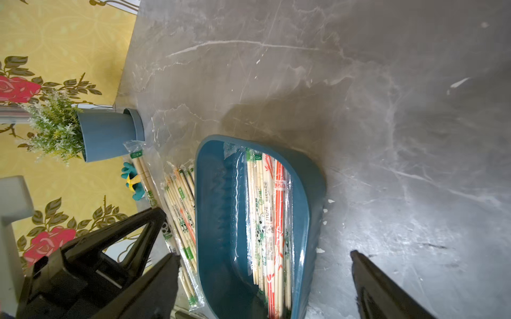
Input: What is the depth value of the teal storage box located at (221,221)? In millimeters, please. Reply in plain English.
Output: The teal storage box located at (221,221) lies at roughly 288 millimeters from the camera.
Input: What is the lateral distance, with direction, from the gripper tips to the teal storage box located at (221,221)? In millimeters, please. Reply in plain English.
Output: Seen from the wrist camera, the teal storage box located at (221,221) is offset from the fingertips by 60 millimeters to the left.
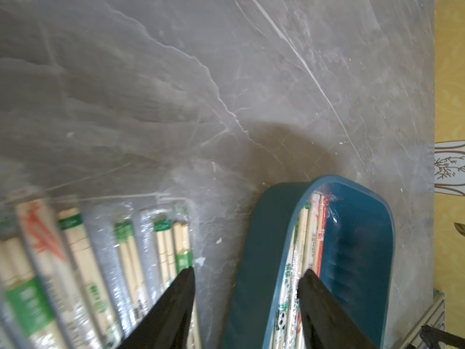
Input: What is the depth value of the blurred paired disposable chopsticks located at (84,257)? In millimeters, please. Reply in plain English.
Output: The blurred paired disposable chopsticks located at (84,257) lies at roughly 120 millimeters from the camera.
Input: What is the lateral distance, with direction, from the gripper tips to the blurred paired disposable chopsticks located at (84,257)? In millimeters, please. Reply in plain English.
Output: Seen from the wrist camera, the blurred paired disposable chopsticks located at (84,257) is offset from the fingertips by 98 millimeters to the left.
